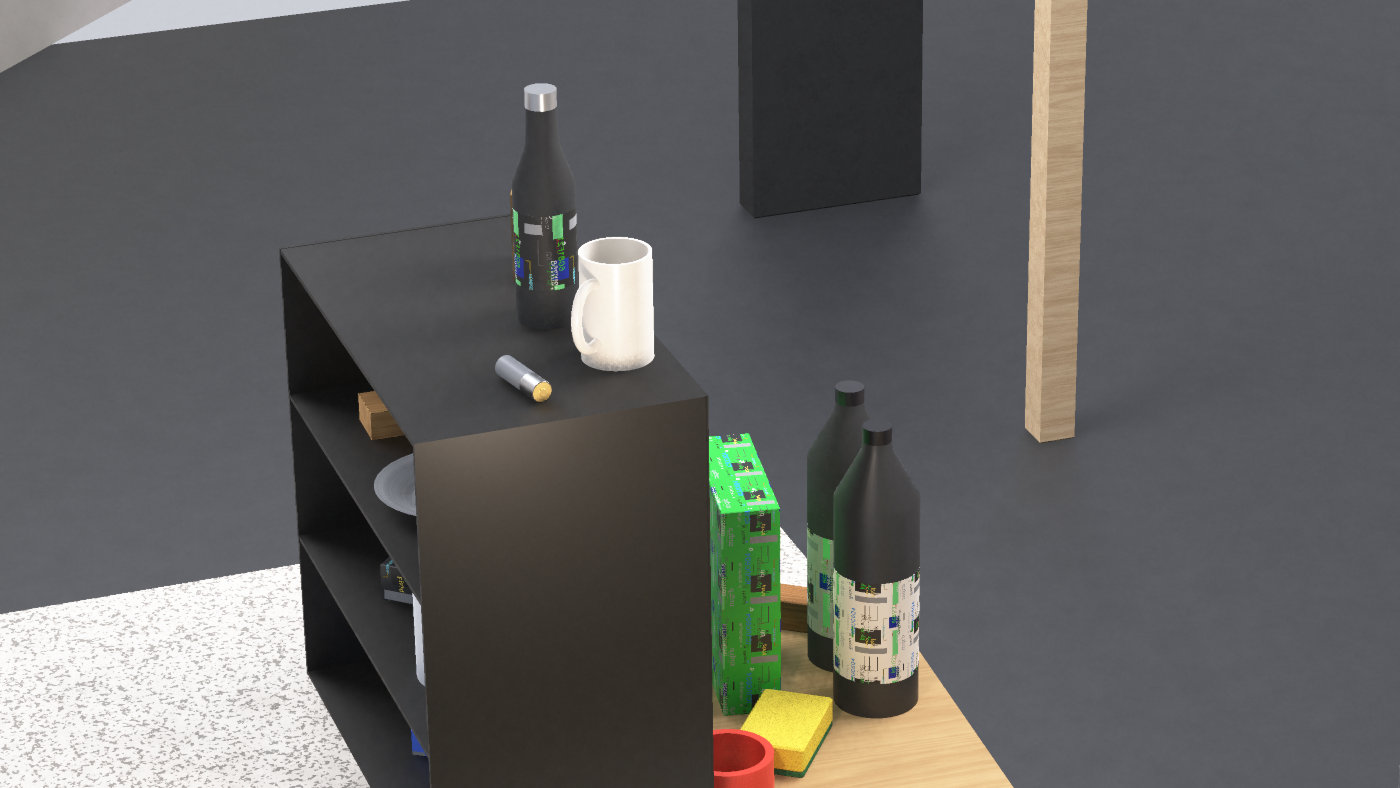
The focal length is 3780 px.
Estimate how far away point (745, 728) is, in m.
3.793
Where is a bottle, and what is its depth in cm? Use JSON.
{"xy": [876, 581], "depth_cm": 380.8}
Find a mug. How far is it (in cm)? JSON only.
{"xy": [614, 304], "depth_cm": 346.3}
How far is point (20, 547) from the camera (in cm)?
593.6
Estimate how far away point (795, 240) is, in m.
7.044
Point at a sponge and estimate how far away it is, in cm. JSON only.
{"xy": [791, 728], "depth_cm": 379.2}
